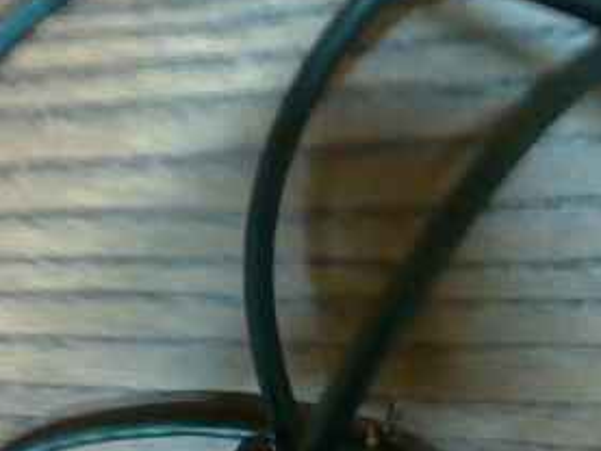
The spot at (250, 33) is at a depth of 11.5 centimeters.
The spot at (74, 94) is at a depth of 12.0 centimeters.
The estimated distance from the spot at (74, 94) to the spot at (417, 384) is 7.5 centimeters.
The direct distance between the spot at (461, 222) and the spot at (250, 33) works out to 4.6 centimeters.
The spot at (406, 44) appears at a camera distance of 11.1 centimeters.
The spot at (14, 449) is at a depth of 12.8 centimeters.
Seen from the camera, the spot at (417, 384) lies at a depth of 11.6 centimeters.
